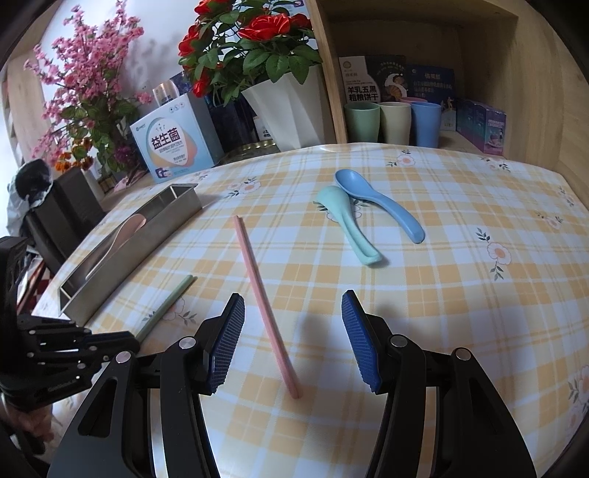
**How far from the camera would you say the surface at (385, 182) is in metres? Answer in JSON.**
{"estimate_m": 0.285}

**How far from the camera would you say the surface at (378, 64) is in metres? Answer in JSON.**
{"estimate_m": 0.395}

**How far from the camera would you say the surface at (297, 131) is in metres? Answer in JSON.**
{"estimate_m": 0.401}

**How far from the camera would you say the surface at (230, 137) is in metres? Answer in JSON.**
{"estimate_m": 0.649}

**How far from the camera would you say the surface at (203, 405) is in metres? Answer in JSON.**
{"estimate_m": 0.120}

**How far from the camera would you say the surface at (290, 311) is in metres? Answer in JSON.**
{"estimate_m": 0.170}

